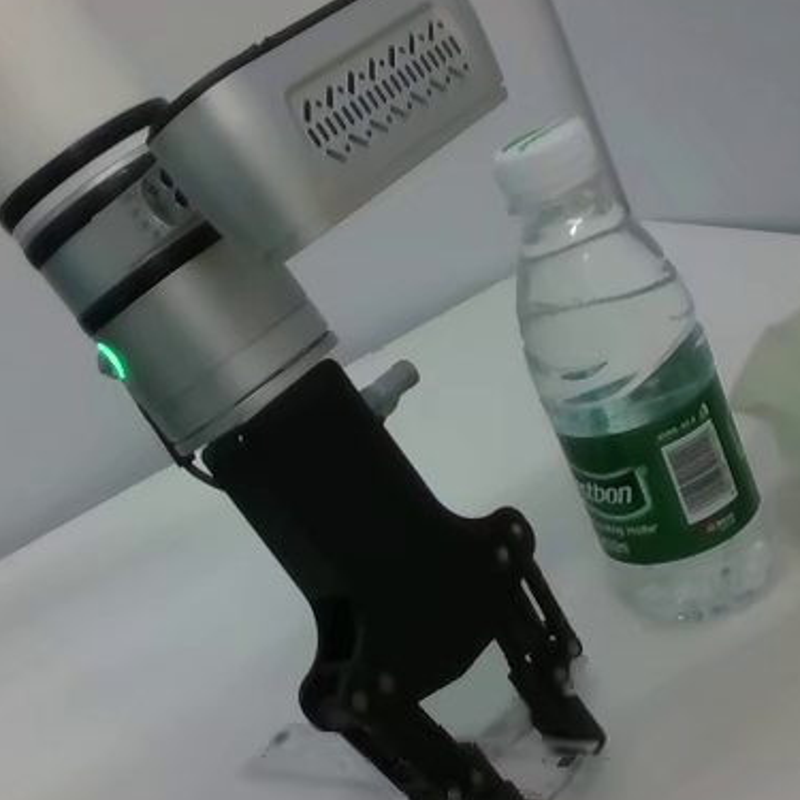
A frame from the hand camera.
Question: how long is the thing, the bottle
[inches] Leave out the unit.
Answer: 7.0

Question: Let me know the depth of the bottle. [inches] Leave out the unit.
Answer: 16.5

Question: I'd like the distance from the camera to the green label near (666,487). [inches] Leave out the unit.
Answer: 17.1

